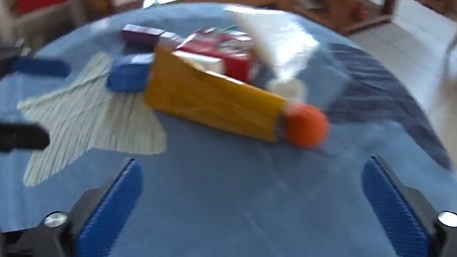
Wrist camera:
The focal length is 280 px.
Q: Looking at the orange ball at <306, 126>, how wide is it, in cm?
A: 4.3
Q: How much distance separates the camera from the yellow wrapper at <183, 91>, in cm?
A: 26.6
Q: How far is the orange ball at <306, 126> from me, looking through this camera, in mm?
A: 247
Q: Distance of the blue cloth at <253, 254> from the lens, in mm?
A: 177
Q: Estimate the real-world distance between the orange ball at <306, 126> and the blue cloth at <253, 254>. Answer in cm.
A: 12.1
